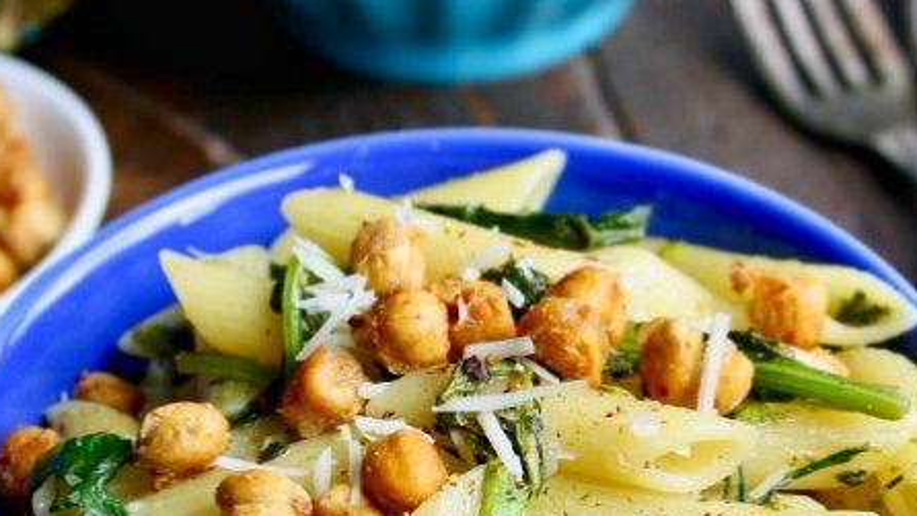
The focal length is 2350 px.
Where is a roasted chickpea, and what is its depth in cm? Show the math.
Location: (685, 366)
Edges: (640, 344), (749, 391)
Size in pixels = sqrt((749 - 640)**2 + (391 - 344)**2) = 119 px
Actual size ~ 1.4 cm
Distance from the camera = focal length * actual size / size in pixels = 2350 * 1.4 / 119 = 27.6 cm
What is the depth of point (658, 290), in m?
0.30
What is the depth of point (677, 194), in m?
0.32
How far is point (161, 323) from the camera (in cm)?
31.5
